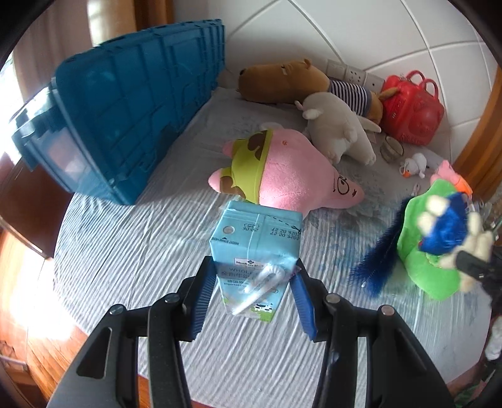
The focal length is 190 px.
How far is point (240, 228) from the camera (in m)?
0.104
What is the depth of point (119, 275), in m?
0.270
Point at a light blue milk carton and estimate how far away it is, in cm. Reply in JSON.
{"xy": [255, 241], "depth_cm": 10.0}
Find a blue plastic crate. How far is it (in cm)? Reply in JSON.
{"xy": [109, 116], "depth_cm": 17.7}
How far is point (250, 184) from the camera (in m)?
0.287
